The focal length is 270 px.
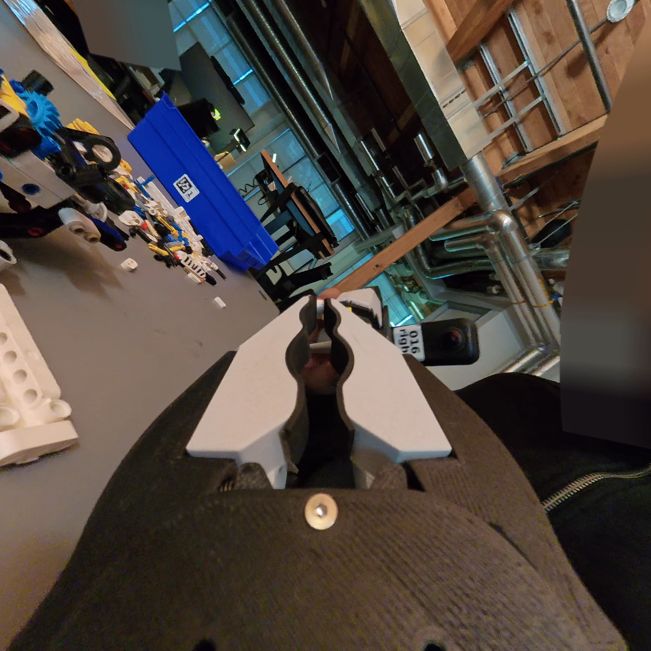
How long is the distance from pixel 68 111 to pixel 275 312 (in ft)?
1.536

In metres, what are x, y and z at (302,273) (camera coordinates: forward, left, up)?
(2.254, 0.186, 0.427)

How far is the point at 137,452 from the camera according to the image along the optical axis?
0.209 feet

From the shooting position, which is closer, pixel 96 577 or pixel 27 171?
pixel 96 577

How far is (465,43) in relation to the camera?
2352mm

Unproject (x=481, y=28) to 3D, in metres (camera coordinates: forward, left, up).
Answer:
(2.249, -1.283, 2.442)

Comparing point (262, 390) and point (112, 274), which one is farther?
point (112, 274)

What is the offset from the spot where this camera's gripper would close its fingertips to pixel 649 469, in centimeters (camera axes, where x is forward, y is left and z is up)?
(5.2, -24.2, -12.2)

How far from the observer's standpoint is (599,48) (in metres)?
1.910

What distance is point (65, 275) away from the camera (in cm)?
14.9

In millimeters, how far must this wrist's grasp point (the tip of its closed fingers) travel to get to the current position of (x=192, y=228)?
397

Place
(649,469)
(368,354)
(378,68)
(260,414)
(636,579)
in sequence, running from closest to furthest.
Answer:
(260,414) < (368,354) < (636,579) < (649,469) < (378,68)

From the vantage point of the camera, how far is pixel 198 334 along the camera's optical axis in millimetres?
243

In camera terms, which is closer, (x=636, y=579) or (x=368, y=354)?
(x=368, y=354)

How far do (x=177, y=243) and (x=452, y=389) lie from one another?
3.425 m

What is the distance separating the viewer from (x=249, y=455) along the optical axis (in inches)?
2.51

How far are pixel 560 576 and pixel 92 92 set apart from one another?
76.8cm

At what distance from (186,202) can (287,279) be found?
188.3 cm

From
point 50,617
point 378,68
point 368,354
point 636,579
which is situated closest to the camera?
point 50,617

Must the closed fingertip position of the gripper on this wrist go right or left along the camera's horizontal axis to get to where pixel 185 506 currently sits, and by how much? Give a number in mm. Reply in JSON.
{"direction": "left", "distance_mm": 27}

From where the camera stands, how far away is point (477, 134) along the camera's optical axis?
239.3cm

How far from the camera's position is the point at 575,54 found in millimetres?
2064

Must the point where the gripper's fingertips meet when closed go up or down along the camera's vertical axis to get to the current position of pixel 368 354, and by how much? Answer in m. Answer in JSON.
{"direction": "down", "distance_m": 0.024}

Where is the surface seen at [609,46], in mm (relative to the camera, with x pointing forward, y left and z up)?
(1870, -1944, 1907)

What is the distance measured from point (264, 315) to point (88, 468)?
45.1 centimetres

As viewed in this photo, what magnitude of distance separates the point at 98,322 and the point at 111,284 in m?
0.044

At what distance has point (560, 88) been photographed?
2.264 m
